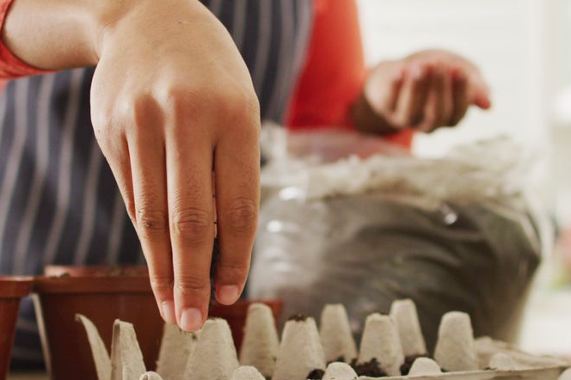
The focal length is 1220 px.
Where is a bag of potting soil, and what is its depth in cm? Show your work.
Pixel: (400, 233)
Edge pixels: (260, 222), (544, 242)
Size in pixels = sqrt((544 - 260)^2 + (242 - 222)^2) = 285 px
True size ≈ 22.6 cm
Depth = focal length * true size / size in pixels = 1220 * 22.6 / 285 = 96.7 cm
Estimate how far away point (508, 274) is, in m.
0.99
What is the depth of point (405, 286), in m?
0.95
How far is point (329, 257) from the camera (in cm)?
96.0
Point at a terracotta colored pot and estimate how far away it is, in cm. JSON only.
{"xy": [102, 310], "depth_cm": 75.0}
